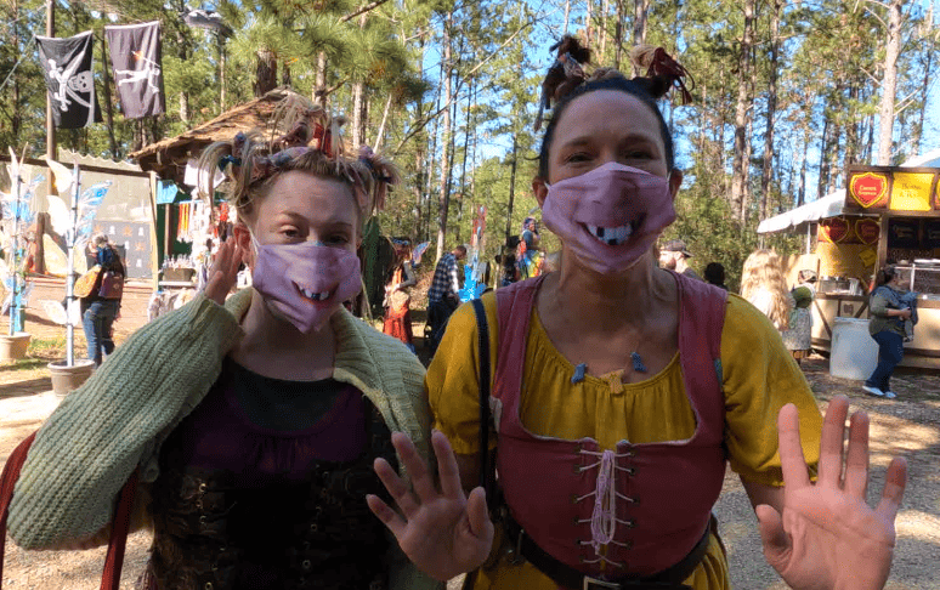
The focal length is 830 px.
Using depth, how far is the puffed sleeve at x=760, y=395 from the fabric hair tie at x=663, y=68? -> 17.0 inches
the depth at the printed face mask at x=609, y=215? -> 37.2 inches
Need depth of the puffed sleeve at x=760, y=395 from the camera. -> 35.6 inches
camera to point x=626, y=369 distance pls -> 37.4 inches
